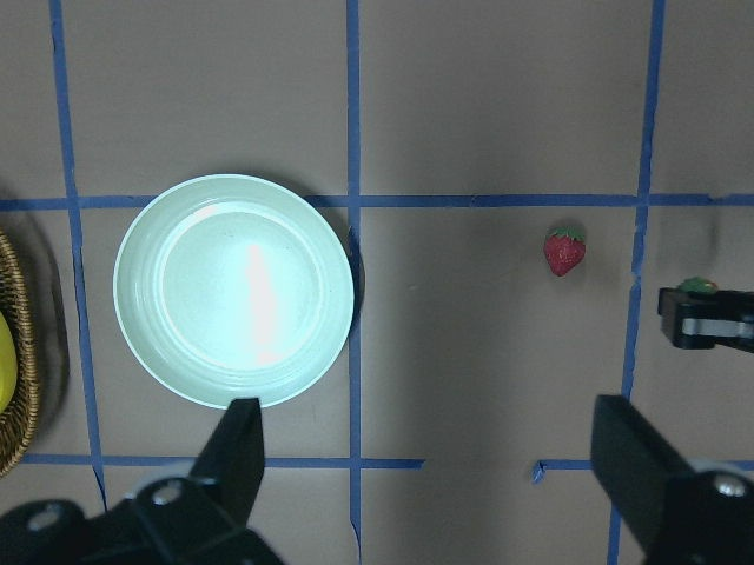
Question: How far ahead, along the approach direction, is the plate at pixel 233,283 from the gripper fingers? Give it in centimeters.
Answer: 30.7 cm

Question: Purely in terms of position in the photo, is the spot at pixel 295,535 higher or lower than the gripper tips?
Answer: Lower

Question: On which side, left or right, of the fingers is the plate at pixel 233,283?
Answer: Left

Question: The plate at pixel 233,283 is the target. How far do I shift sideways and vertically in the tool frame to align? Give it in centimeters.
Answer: 14.8 cm to the left, 2.8 cm down

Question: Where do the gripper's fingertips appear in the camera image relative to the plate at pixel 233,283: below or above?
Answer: Below

